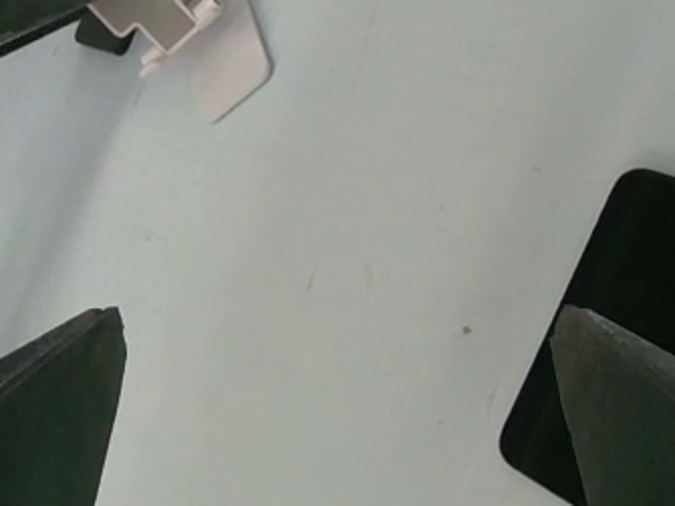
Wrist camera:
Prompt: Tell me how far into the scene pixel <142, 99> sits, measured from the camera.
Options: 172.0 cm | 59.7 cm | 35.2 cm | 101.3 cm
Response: 59.7 cm

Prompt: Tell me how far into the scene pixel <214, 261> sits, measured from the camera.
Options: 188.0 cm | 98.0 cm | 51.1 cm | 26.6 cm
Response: 51.1 cm

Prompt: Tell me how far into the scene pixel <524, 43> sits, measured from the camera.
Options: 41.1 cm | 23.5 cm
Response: 41.1 cm

